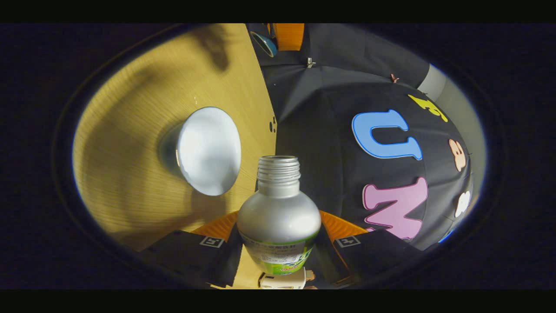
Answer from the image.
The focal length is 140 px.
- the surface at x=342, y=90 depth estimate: 42.8 cm
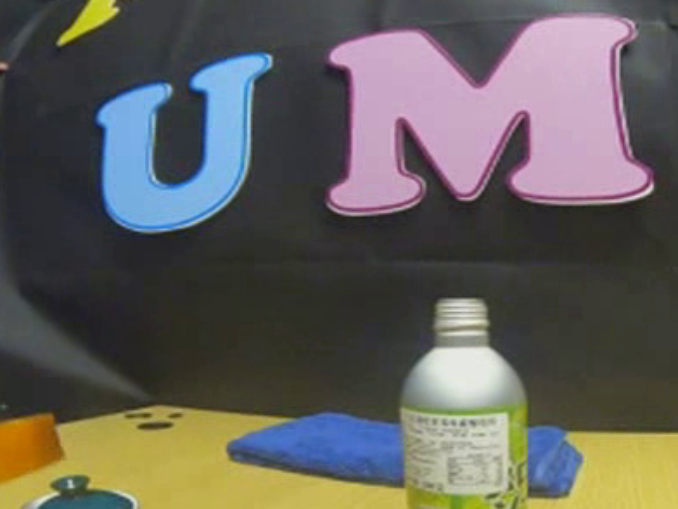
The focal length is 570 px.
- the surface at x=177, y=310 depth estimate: 78.6 cm
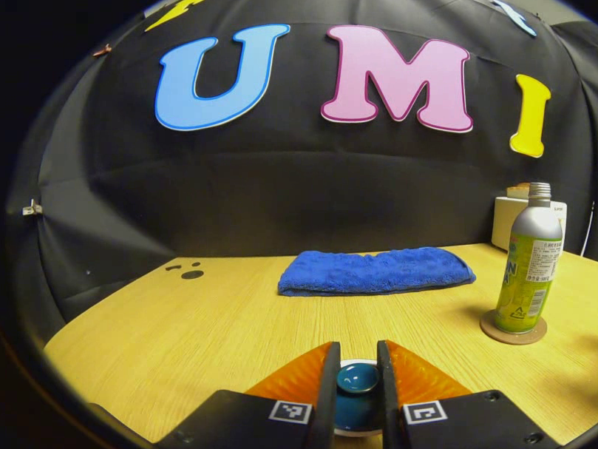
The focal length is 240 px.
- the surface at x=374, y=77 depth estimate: 40.0 cm
